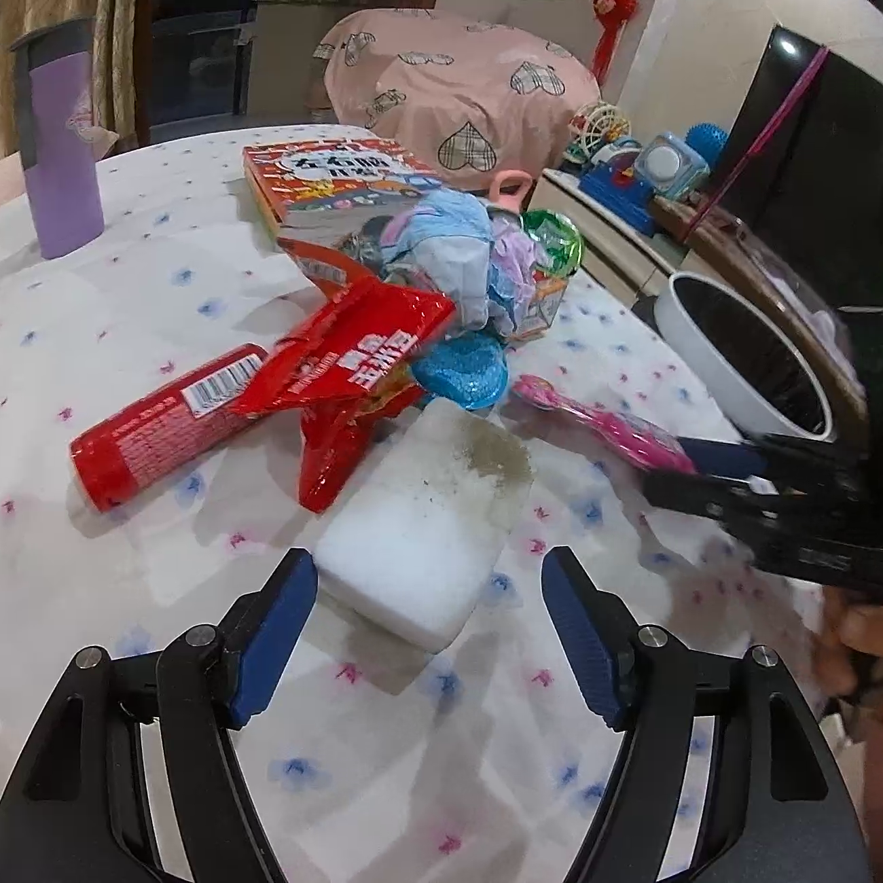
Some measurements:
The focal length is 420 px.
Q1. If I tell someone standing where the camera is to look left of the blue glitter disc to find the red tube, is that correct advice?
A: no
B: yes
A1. B

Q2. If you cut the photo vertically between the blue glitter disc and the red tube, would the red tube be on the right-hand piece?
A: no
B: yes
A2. A

